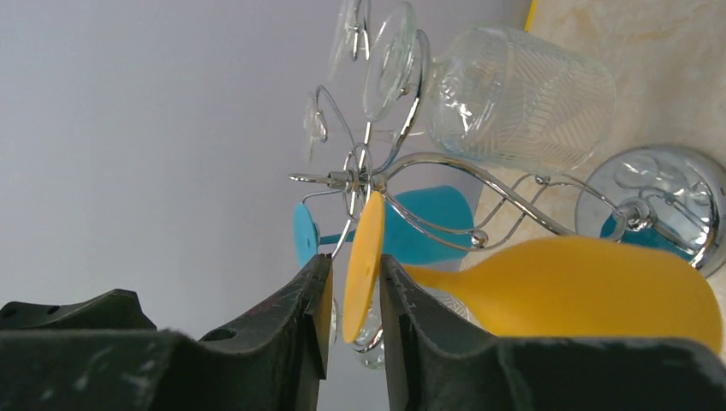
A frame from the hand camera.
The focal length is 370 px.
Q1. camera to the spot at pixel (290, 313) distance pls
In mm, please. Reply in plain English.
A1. The spot at pixel (290, 313) has a depth from the camera of 84 millimetres.

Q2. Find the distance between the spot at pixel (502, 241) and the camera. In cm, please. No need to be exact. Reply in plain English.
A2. Along the camera's viewing axis, the spot at pixel (502, 241) is 55 centimetres out.

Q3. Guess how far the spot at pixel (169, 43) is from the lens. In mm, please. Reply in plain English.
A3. The spot at pixel (169, 43) has a depth from the camera of 474 millimetres.

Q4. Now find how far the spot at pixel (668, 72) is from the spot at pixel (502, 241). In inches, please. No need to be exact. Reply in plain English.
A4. The Euclidean distance from the spot at pixel (502, 241) to the spot at pixel (668, 72) measures 11 inches.

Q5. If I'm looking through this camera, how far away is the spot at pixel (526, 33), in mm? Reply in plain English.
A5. Seen from the camera, the spot at pixel (526, 33) lies at a depth of 178 millimetres.

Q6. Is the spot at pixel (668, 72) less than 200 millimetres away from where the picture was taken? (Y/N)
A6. N

